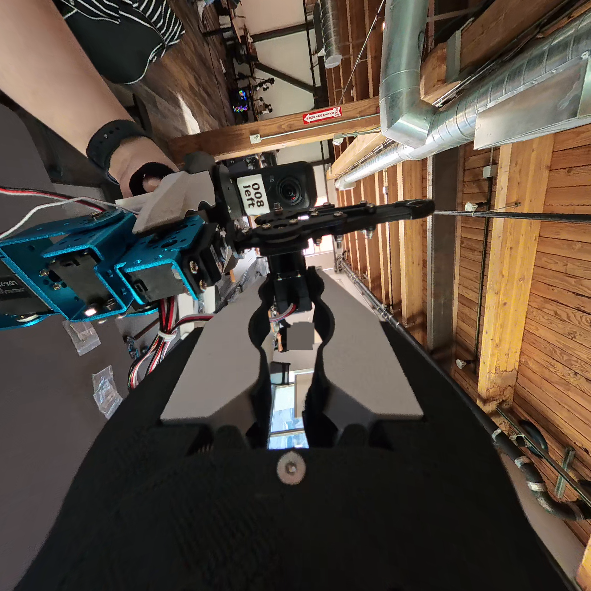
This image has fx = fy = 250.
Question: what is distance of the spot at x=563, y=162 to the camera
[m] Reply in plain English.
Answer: 1.84 m from the camera.

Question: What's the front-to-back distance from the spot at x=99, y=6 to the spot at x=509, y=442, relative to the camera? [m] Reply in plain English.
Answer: Just about 1.28 m.

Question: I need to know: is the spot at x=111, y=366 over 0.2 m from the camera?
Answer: yes

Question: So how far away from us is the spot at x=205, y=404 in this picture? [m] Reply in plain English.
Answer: About 0.07 m from the camera.

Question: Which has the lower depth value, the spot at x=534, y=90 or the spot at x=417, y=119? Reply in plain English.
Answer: The spot at x=534, y=90, I think.

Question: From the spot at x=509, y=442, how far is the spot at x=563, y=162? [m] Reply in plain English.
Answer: Around 2.40 m.

